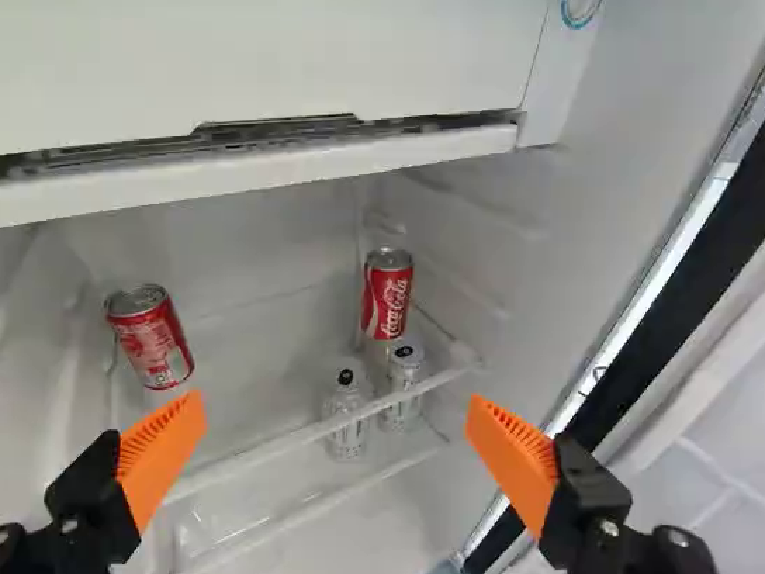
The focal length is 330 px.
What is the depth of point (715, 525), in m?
0.19
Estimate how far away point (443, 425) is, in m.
0.50
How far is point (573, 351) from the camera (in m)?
0.29
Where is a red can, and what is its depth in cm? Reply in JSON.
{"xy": [152, 341], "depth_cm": 32.1}
